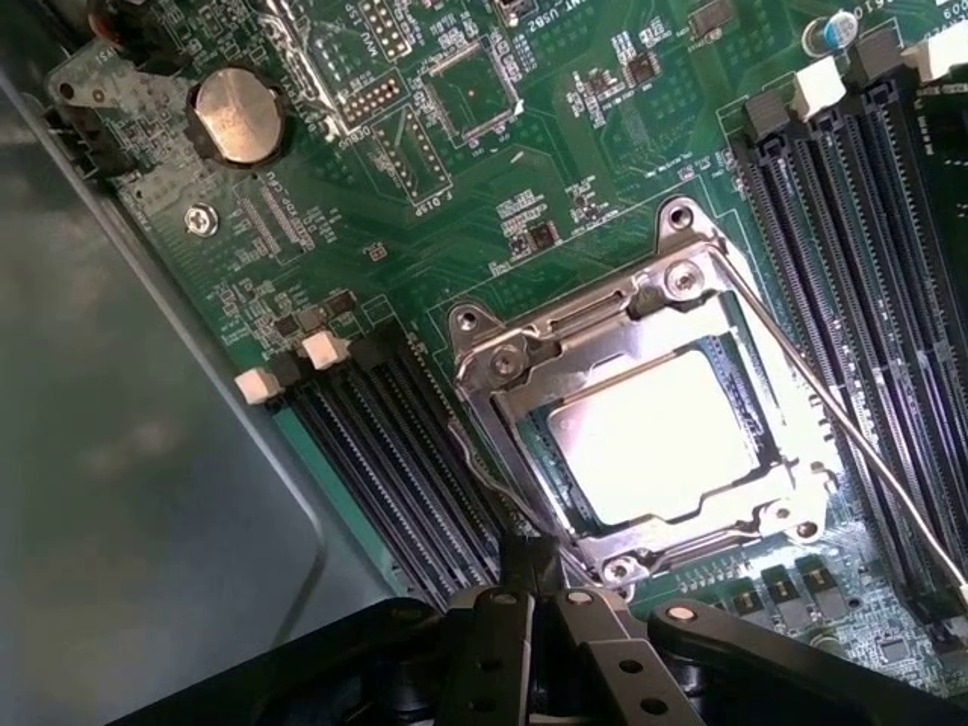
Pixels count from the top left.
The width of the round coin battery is 19 millimeters.
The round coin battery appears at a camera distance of 133 millimeters.
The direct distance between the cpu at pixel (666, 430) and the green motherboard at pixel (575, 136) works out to 74 millimeters.
